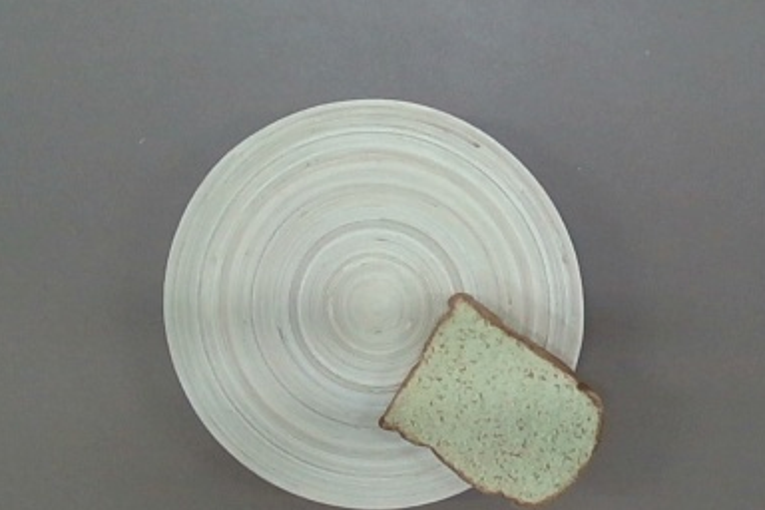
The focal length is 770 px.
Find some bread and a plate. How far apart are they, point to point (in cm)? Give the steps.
Bread: pixel (503, 411), depth ≈ 55.3 cm
Plate: pixel (325, 242), depth ≈ 57.0 cm
Offset across the image ≈ 17.8 cm
Depth offset = 57.0 − 55.3 = 1.7 cm
Total distance = √(offset across the image² + depth offset²) = √(17.8² + 1.7²) = 17.9 cm
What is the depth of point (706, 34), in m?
0.55
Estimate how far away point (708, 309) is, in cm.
59.0
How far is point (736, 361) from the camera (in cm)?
59.6
